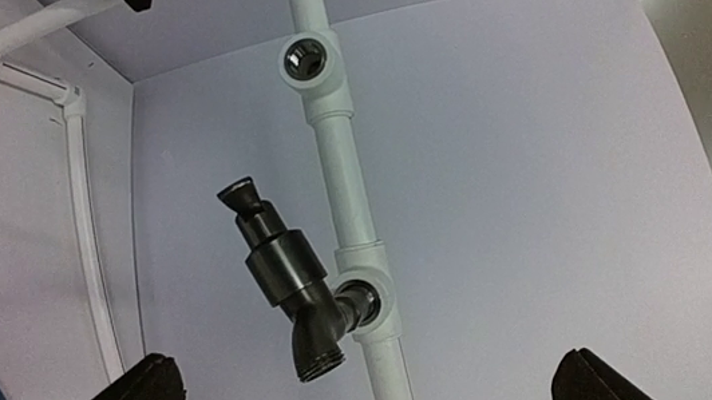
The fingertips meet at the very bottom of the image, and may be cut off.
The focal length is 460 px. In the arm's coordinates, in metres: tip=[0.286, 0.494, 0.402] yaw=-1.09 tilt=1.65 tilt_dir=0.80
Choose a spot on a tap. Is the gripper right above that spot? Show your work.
Tap: at (287, 277)
Spot straight below the gripper: left of the picture
Offset right in the picture ≈ 0.004 m
Offset up in the picture ≈ 0.089 m
Picture right, in the arm's axes = (cos(yaw), sin(yaw)) = (cos(-1.09), sin(-1.09)) = (0.462, -0.887)
Picture up, in the arm's axes = (-sin(yaw), cos(yaw)) = (0.887, 0.462)
Move = offset right × picture right + offset up × picture up = 0.004 × (0.462, -0.887) + 0.089 × (0.887, 0.462) = (0.081, 0.038) m
New position = tip + move = (0.286, 0.494) + (0.081, 0.038) = (0.367, 0.532) m
Distance to move = √(0.081² + 0.038²) = 0.089 m
Lined up (within 0.02 m)? 0.089 ≥ 0.02, so no
